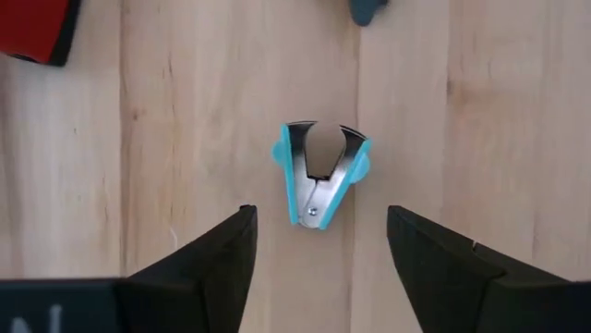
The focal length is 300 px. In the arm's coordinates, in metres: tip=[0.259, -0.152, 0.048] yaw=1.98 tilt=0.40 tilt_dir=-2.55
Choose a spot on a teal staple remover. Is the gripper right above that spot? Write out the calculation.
Teal staple remover: at (315, 192)
Where the gripper would land: (324, 210)
Offset right in the image ~ -0.005 m
Offset up in the image ~ 0.010 m
Image right, in the arm's axes = (cos(yaw), sin(yaw)) = (cos(1.98), sin(1.98)) = (-0.398, 0.917)
Image up, in the arm's axes = (-sin(yaw), cos(yaw)) = (-0.917, -0.398)
Move = offset right * image right + offset up * image up = -0.005 * (-0.398, 0.917) + 0.010 * (-0.917, -0.398) = (-0.007, -0.009) m
Goal = tip + move = (0.259, -0.152) + (-0.007, -0.009) = (0.252, -0.161) m
Length of the move = sqrt((-0.007)**2 + (-0.009)**2) = 0.011 m
Lined up (within 0.02 m)? 0.011 < 0.02, so yes
